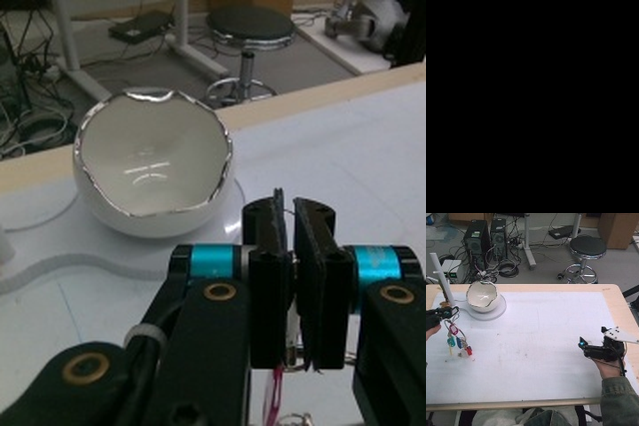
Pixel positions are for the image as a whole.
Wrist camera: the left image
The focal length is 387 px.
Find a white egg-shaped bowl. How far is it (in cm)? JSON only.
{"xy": [151, 169], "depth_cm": 37.8}
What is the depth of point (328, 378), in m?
0.290
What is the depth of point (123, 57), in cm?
202.1
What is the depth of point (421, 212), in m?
0.436
